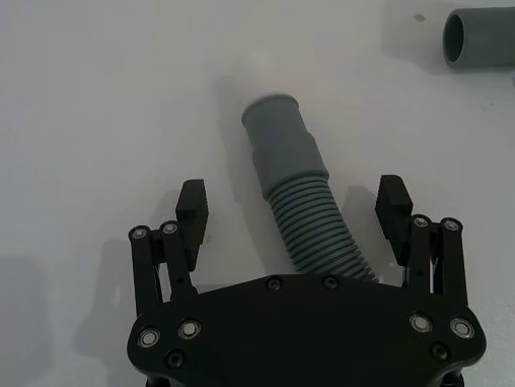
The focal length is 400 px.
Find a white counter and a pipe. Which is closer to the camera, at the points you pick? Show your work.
White counter: at (79, 84), depth ≈ 16.1 cm
Pipe: at (296, 195), depth ≈ 12.4 cm
Depths: 12.4 < 16.1
Answer: pipe
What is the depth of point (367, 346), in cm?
8.8
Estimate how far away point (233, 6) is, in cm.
18.8
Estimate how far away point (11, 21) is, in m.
0.176
